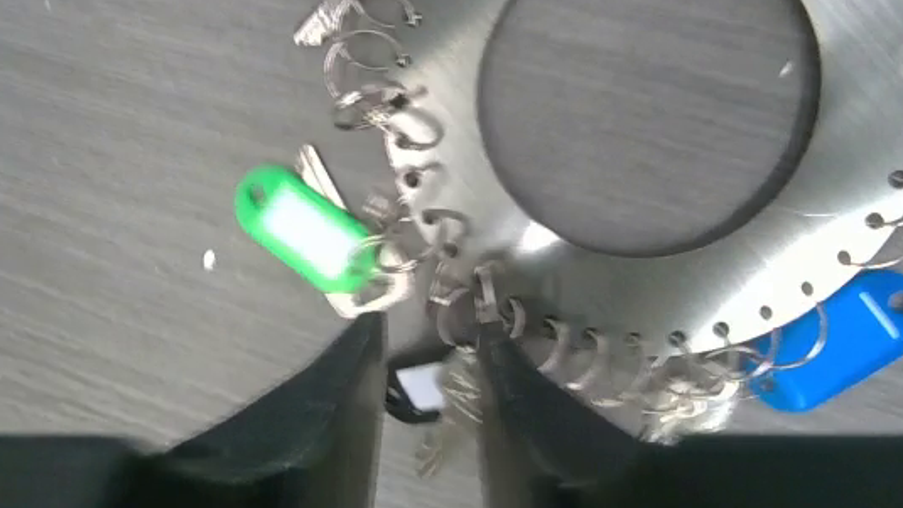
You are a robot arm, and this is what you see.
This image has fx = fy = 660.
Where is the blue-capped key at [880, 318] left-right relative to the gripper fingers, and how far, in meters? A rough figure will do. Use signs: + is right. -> 0.12
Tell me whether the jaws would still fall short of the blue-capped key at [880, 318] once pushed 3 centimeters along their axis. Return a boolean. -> false
